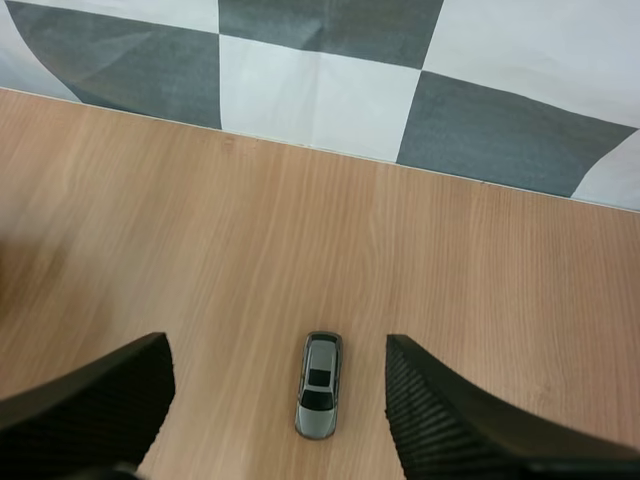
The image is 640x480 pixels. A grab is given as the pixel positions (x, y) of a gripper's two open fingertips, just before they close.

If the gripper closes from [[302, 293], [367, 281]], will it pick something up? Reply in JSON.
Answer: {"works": false, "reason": "misses"}

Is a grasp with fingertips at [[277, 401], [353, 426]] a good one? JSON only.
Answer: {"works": true}

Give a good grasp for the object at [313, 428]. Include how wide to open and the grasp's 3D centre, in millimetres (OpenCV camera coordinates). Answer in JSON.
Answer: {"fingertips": [[283, 379], [353, 389]], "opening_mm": 47, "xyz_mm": [-3, 95, 260]}

